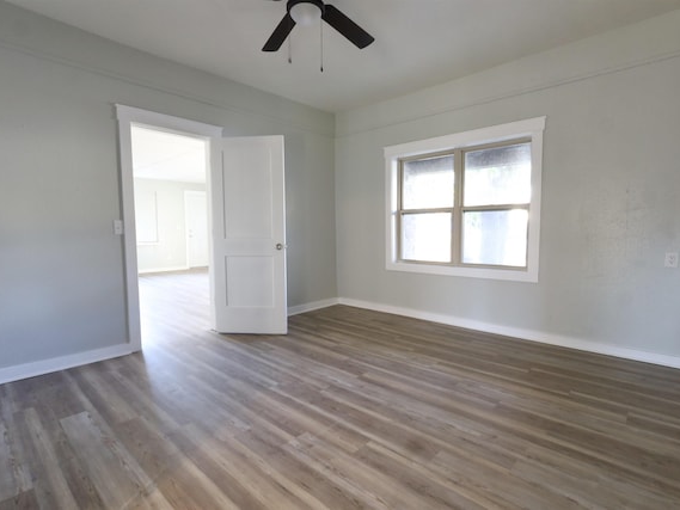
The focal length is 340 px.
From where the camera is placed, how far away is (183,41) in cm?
297

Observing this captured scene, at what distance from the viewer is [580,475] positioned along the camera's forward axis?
1.61 meters

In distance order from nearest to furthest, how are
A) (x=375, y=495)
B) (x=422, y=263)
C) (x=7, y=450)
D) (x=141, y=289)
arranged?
(x=375, y=495), (x=7, y=450), (x=422, y=263), (x=141, y=289)

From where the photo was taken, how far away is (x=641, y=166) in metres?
2.91

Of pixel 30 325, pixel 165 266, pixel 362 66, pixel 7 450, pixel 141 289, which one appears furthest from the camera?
pixel 165 266

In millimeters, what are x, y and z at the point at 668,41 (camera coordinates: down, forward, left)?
(-1664, 2756, -2552)

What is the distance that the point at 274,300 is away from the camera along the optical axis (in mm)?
3712

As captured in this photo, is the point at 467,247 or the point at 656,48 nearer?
the point at 656,48

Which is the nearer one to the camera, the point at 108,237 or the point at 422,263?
the point at 108,237

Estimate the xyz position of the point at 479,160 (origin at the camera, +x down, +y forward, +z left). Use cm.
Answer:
(-105, 387, -155)

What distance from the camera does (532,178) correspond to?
3.43 metres

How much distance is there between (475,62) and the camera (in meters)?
3.48

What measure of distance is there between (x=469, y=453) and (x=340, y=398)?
0.86 metres

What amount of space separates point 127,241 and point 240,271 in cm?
111

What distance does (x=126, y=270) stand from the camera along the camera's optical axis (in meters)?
3.11

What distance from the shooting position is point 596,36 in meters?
3.02

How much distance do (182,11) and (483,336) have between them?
13.0 ft

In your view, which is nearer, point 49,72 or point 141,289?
point 49,72

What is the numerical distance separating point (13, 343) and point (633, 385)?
182 inches

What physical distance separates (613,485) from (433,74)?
3.68 metres

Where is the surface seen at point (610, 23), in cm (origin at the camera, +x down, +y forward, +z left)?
(-188, 286, -219)

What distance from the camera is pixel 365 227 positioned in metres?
4.81

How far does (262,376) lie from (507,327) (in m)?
2.57
